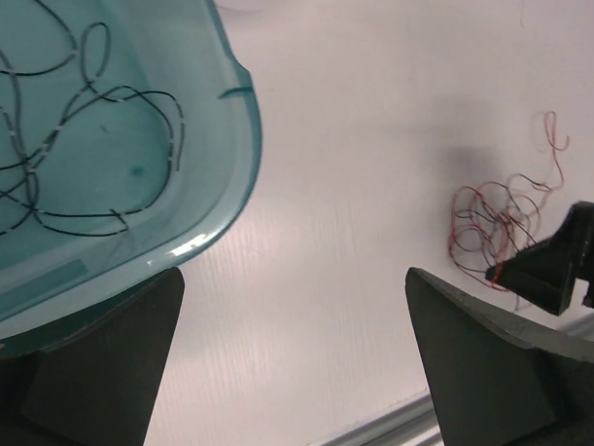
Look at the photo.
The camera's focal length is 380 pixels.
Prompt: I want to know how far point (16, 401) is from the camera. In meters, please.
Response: 0.062m

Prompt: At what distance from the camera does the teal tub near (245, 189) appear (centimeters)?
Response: 22.0cm

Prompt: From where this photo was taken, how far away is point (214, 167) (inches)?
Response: 9.3in

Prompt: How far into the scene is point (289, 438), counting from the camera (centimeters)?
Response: 32.0cm

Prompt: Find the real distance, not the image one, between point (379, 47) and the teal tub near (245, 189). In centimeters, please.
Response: 25.2cm

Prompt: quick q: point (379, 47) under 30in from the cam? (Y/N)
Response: Y

